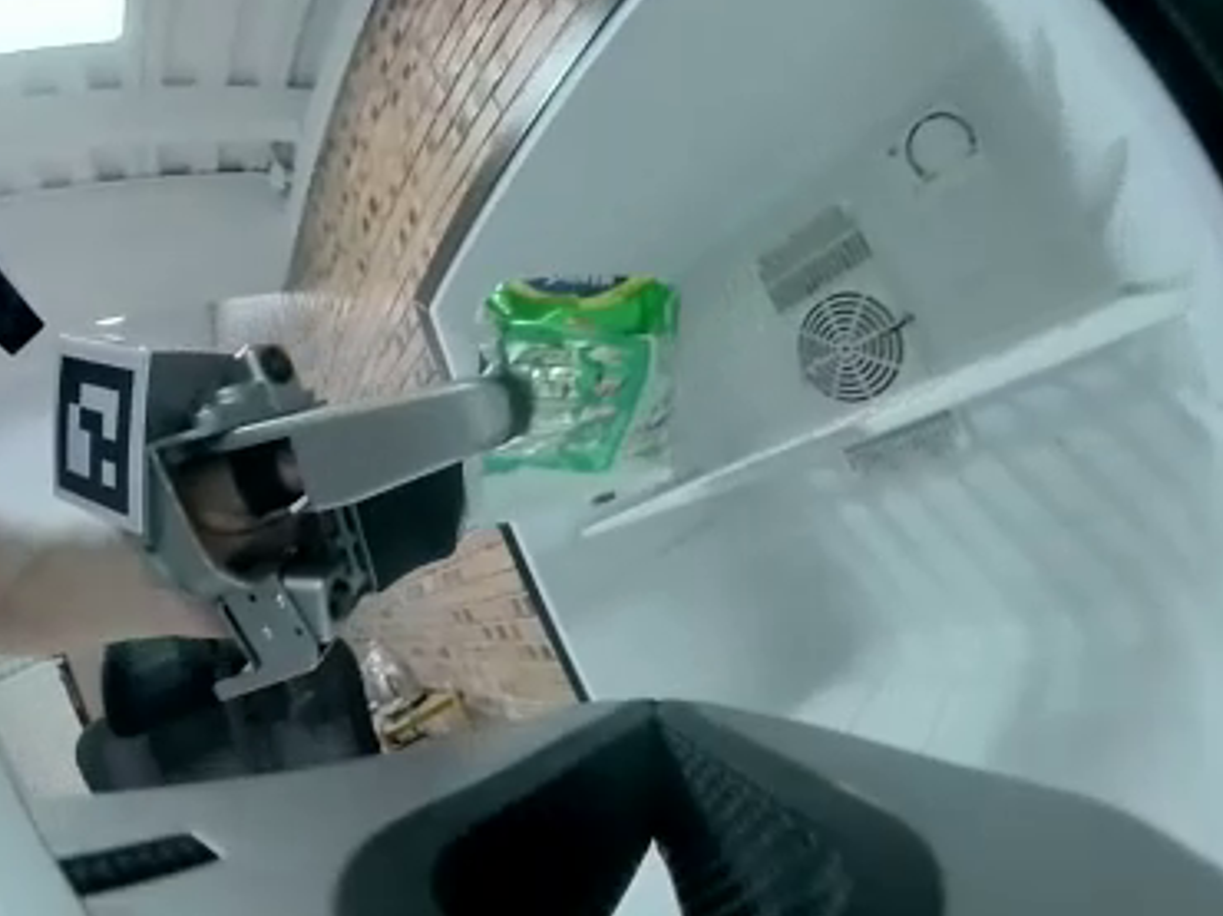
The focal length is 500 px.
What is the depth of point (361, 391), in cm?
140.6
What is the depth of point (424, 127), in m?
0.885
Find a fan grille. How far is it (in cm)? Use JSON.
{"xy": [847, 335], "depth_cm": 34.1}
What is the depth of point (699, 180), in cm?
29.3
